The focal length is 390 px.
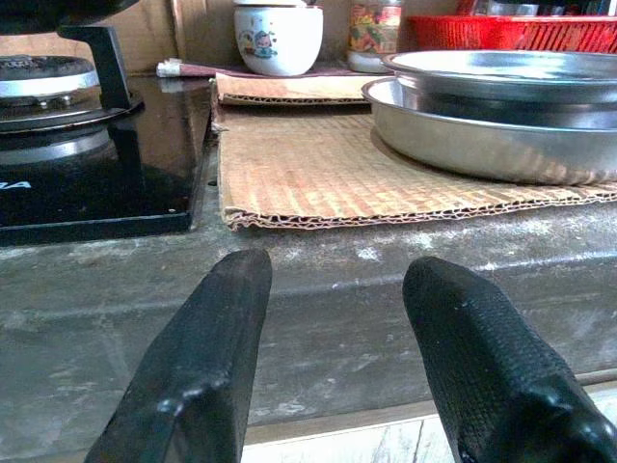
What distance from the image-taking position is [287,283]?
0.451ft

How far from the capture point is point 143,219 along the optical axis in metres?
0.160

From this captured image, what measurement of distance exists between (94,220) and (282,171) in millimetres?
91

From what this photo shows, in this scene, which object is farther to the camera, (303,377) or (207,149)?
(207,149)

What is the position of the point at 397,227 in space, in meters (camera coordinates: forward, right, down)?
(0.167, 0.037, -0.001)

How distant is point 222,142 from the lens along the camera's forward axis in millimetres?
244

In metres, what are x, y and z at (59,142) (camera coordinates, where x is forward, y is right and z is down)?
(0.260, -0.167, -0.058)

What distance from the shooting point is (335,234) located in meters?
0.163

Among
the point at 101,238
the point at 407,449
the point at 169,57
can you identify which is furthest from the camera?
the point at 169,57

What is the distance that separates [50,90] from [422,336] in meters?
0.339

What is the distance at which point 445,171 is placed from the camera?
21.3 centimetres

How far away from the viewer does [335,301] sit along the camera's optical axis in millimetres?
140

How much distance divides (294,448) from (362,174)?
5.40 inches

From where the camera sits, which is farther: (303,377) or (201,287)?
(303,377)

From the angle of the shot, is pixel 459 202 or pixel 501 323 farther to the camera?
pixel 459 202

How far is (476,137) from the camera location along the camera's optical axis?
0.180 metres

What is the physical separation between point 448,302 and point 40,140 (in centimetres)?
29.2

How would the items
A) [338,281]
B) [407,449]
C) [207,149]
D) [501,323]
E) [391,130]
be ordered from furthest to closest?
[207,149]
[391,130]
[407,449]
[338,281]
[501,323]

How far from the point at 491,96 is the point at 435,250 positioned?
3.54 inches

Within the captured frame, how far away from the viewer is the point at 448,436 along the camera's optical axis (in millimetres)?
72

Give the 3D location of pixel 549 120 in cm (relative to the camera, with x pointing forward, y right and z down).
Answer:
(17.9, 10.9, -5.0)

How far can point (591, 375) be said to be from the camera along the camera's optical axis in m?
0.195
